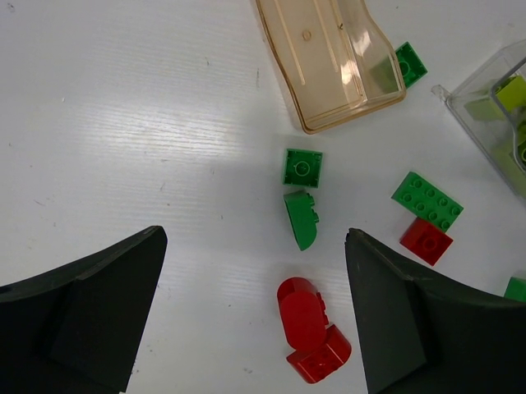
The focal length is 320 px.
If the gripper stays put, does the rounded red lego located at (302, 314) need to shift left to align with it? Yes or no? Yes
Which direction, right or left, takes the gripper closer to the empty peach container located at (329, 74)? Right
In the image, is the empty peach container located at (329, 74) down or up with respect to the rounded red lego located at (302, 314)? Up
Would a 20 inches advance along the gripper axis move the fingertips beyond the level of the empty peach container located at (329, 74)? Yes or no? Yes
